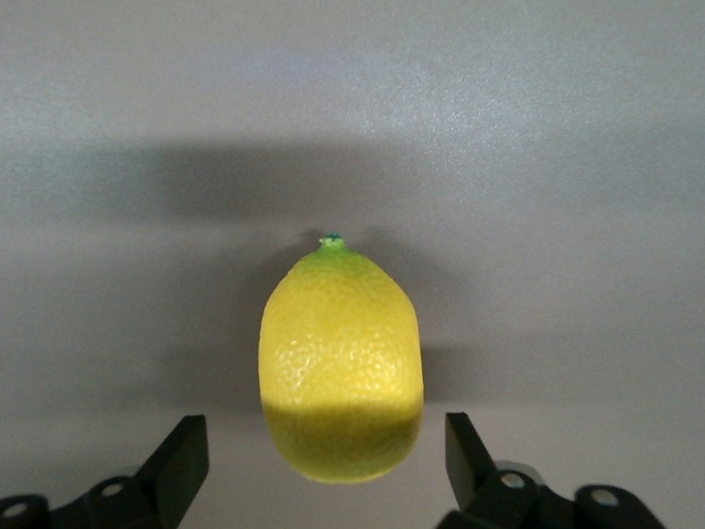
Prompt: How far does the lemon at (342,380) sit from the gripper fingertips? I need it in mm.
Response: 46 mm

